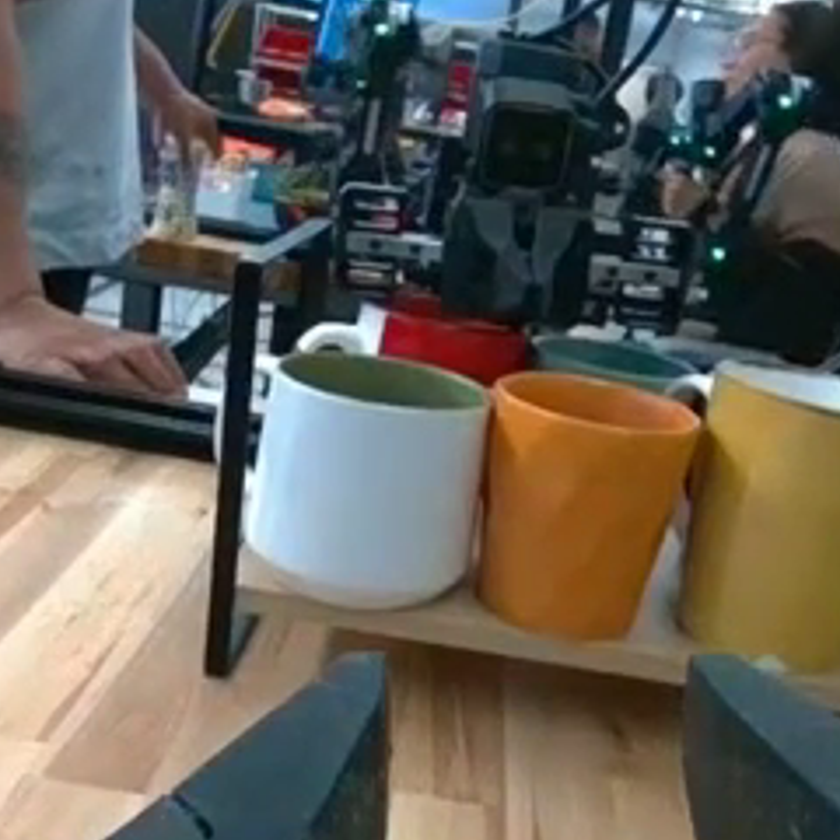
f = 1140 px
1. Bucketing x into two bins where bin 0 is the left half, which does the orange mug located at (593, 442) fall in, column 0 or column 1?
column 1
2. If the white mug located at (376, 418) were pushed directly away from the orange mug located at (593, 442), would it move to the right or left in the image?
left
3. Suppose a tracker confused the two and placed the yellow mug located at (817, 442) at the red mug located at (407, 330)'s location. In the image, is its error toward the right or left?
left
